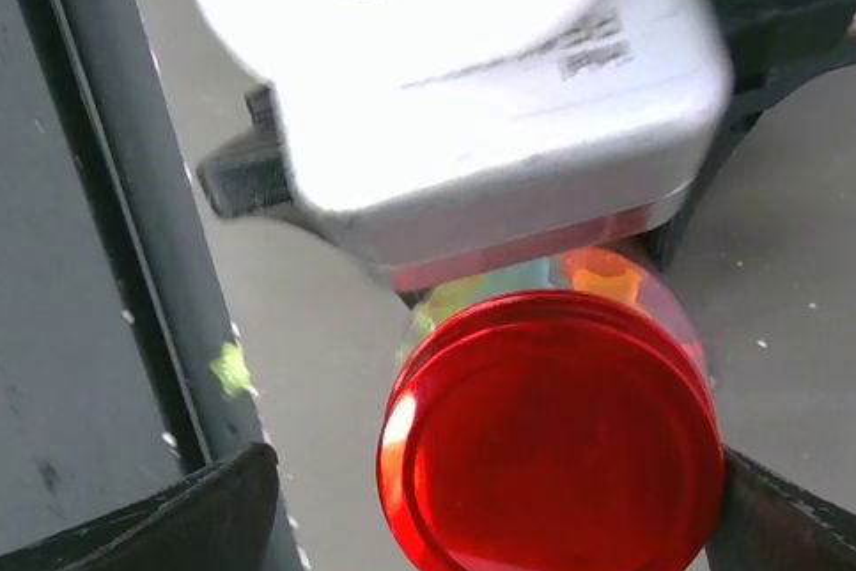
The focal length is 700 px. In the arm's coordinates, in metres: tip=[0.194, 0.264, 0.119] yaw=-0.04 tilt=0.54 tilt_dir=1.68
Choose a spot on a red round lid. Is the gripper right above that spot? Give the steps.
Red round lid: at (552, 453)
Where the gripper would land: (485, 459)
Gap right in the picture ≈ 0.015 m
Gap up in the picture ≈ 0.013 m
Picture right, in the arm's axes = (cos(yaw), sin(yaw)) = (cos(-0.04), sin(-0.04)) = (0.999, -0.040)
Picture up, in the arm's axes = (-sin(yaw), cos(yaw)) = (0.040, 0.999)
Move = gap right · picture right + gap up · picture up = 0.015 · (0.999, -0.040) + 0.013 · (0.040, 0.999) = (0.016, 0.012) m
Goal = tip + move = (0.194, 0.264) + (0.016, 0.012) = (0.210, 0.276) m
Distance to move = √(0.016² + 0.012²) = 0.02000 m
Lined up (within 0.02 m)? 0.02000 ≥ 0.02, so no
